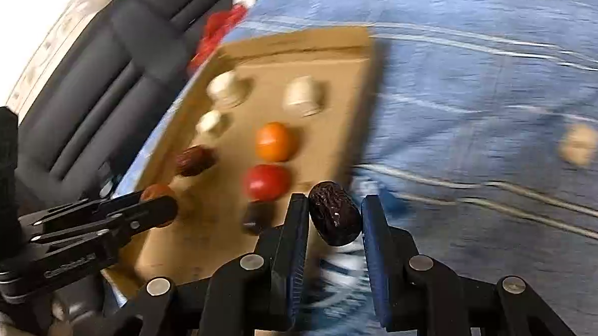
So to get the dark date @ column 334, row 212 to the orange @ column 275, row 144, are we moving it closer to the camera or farther from the camera?
A. closer
B. farther

B.

Is the orange @ column 275, row 144 wider than 1.9 cm in width?
A. No
B. Yes

B.

Does moving the dark date to where the red tomato @ column 267, row 183 is mean moving it farther from the camera or closer to the camera?
A. farther
B. closer

A.

